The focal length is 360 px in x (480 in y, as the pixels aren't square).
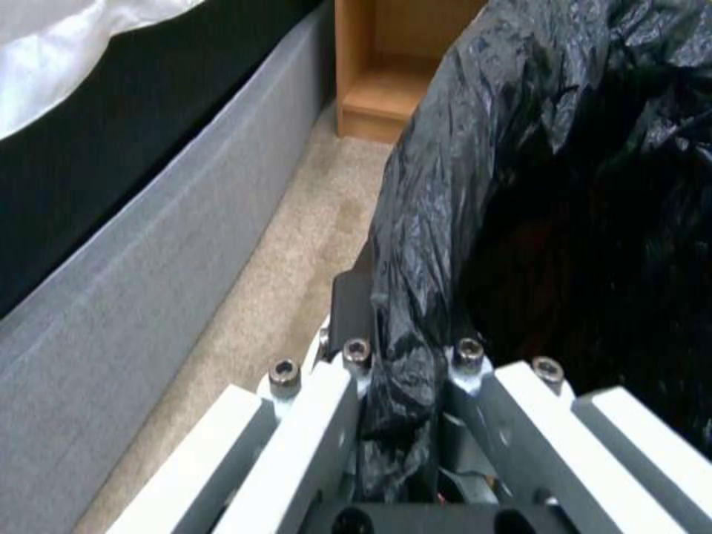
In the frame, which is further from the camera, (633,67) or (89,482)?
(89,482)

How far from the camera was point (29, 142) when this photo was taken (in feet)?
1.003

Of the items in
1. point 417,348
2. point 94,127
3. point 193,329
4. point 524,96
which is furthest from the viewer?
point 193,329

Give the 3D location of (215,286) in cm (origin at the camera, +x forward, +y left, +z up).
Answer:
(55.7, 21.4, -2.5)

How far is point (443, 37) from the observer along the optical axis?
3.332ft

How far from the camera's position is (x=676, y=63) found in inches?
5.43

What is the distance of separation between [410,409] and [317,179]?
0.740 m

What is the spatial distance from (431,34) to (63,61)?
945mm

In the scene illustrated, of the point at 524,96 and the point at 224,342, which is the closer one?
the point at 524,96

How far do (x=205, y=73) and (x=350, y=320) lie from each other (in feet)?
1.702

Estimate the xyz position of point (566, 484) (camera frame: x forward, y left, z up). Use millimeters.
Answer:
(63, -37, -29)

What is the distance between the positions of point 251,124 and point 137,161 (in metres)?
0.201

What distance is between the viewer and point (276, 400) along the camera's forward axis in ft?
0.300

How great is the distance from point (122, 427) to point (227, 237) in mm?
237

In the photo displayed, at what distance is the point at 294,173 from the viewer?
0.812 m

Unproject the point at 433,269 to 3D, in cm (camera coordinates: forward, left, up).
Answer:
(9.6, -2.1, -0.1)

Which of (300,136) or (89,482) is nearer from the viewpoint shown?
(89,482)

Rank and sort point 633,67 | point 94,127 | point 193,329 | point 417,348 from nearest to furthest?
point 417,348 < point 633,67 < point 94,127 < point 193,329

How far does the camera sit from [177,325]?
0.488m

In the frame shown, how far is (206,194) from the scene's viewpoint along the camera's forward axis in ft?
1.645

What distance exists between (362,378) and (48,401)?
1.267 ft

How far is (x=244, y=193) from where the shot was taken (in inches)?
23.48

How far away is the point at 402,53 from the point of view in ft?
3.481
